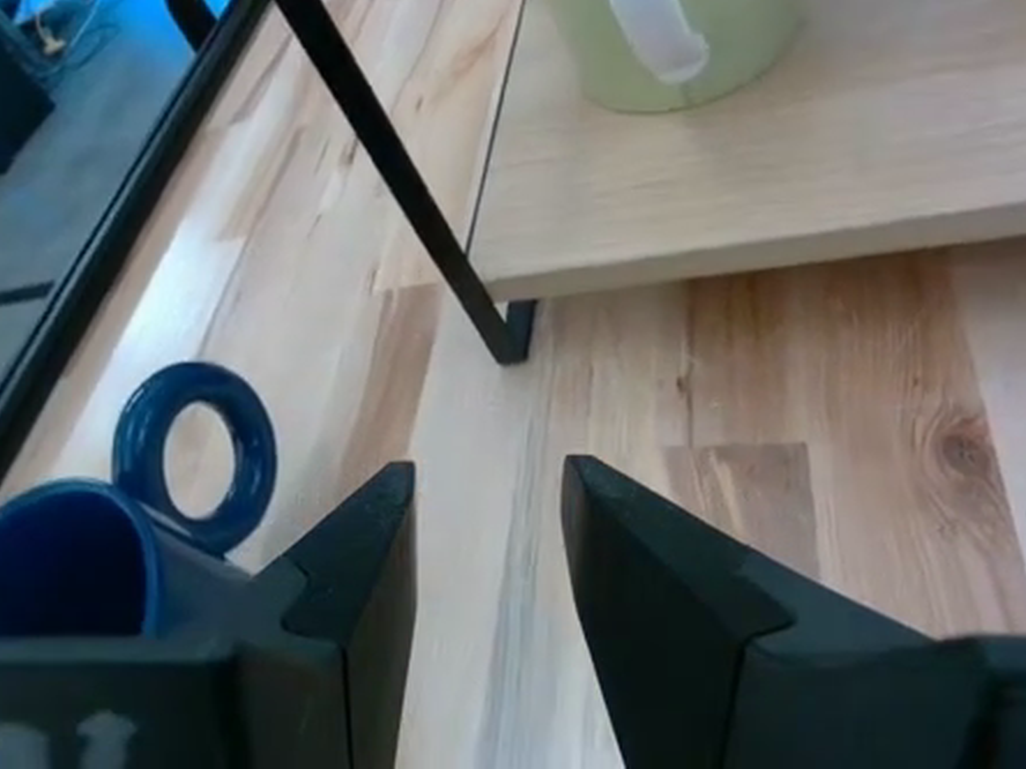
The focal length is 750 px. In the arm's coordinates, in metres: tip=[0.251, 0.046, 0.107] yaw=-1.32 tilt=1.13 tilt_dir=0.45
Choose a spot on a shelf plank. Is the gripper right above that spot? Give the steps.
Shelf plank: at (941, 125)
Going straight down, the gripper lands at: (640, 727)
Offset right in the image: about 0.120 m
Offset up in the image: about 0.128 m
Image right, in the arm's axes = (cos(yaw), sin(yaw)) = (cos(-1.32), sin(-1.32)) = (0.248, -0.969)
Image up, in the arm's axes = (-sin(yaw), cos(yaw)) = (0.969, 0.248)
Move = offset right * image right + offset up * image up = 0.120 * (0.248, -0.969) + 0.128 * (0.969, 0.248) = (0.154, -0.085) m
Target = tip + move = (0.251, 0.046) + (0.154, -0.085) = (0.405, -0.039) m
Distance to move = sqrt(0.154^2 + (-0.085)^2) = 0.176 m
Lined up (within 0.02 m)? 0.176 >= 0.02, so no
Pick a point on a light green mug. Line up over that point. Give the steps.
Light green mug: at (673, 8)
Going straight down, the gripper lands at: (640, 727)
Offset right in the image: about 0.056 m
Offset up in the image: about 0.132 m
Image right, in the arm's axes = (cos(yaw), sin(yaw)) = (cos(-1.32), sin(-1.32)) = (0.248, -0.969)
Image up, in the arm's axes = (-sin(yaw), cos(yaw)) = (0.969, 0.248)
Move = offset right * image right + offset up * image up = 0.056 * (0.248, -0.969) + 0.132 * (0.969, 0.248) = (0.142, -0.022) m
Target = tip + move = (0.251, 0.046) + (0.142, -0.022) = (0.393, 0.024) m
Distance to move = sqrt(0.142^2 + (-0.022)^2) = 0.144 m
Lined up to begin with (within 0.02 m)? 0.144 >= 0.02, so no
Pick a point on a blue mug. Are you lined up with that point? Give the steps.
Blue mug: at (88, 562)
Going straight down, the gripper lands at: (640, 727)
Offset right in the image: about -0.140 m
Offset up in the image: about 0.043 m
Image right, in the arm's axes = (cos(yaw), sin(yaw)) = (cos(-1.32), sin(-1.32)) = (0.248, -0.969)
Image up, in the arm's axes = (-sin(yaw), cos(yaw)) = (0.969, 0.248)
Move = offset right * image right + offset up * image up = -0.140 * (0.248, -0.969) + 0.043 * (0.969, 0.248) = (0.007, 0.146) m
Target = tip + move = (0.251, 0.046) + (0.007, 0.146) = (0.258, 0.192) m
Distance to move = sqrt(0.007^2 + 0.146^2) = 0.146 m
Lined up (within 0.02 m)? 0.146 >= 0.02, so no
